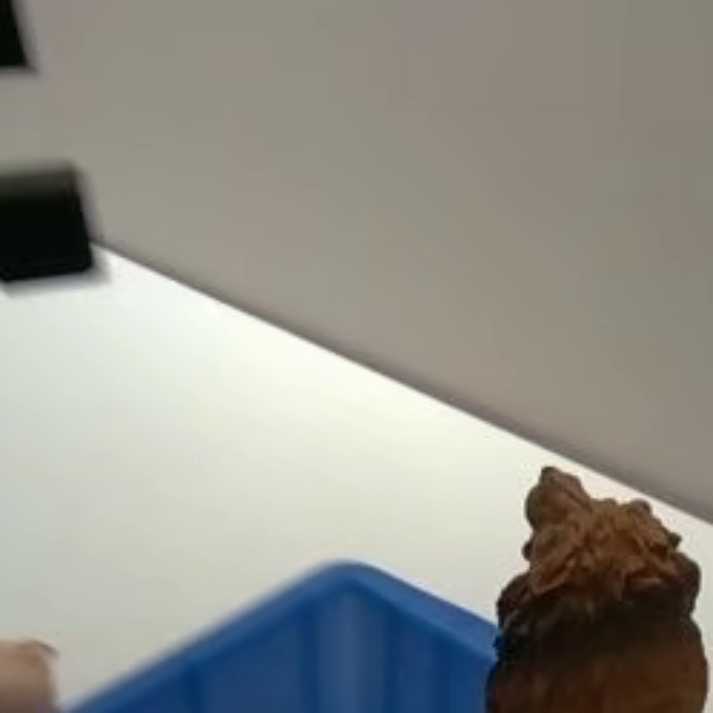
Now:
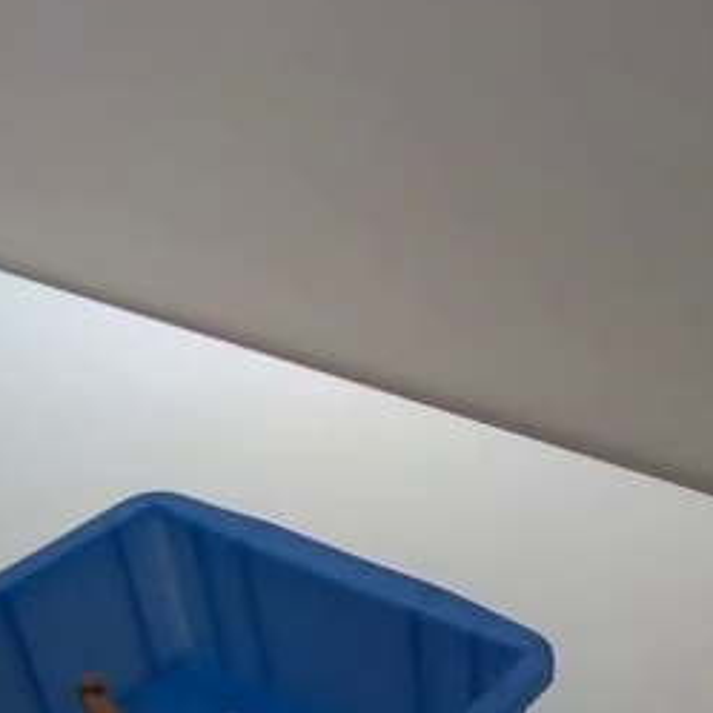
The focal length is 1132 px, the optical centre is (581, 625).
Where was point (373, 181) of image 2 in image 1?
[575, 240]
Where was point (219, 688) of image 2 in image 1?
out of view
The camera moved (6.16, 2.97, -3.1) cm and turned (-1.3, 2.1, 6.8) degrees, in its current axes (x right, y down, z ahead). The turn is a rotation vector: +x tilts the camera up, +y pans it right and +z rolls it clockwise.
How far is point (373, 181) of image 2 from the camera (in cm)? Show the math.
Match in image 1: (575, 240)
Lens distortion: small
Without the rotation = (575, 240) rotated by (1.3, -2.1, -6.8) degrees = (486, 216)
Parallax in x = 486 - 373 = 113 px
Pixels from centre = 486 - 581 = -95 px
Depth = (focal length * move right - pixels from centre * move ahead) / parallax = (1132 * 6.16 - (-95) * (-3.1)) / 113 = (6973.12 - 294.5) / 113 = 6678.62 / 113 = 59.1 cm
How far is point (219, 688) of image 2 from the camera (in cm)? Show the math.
Match in image 1: out of view, so can't triangulate
Depth by eye: about 42.8 cm
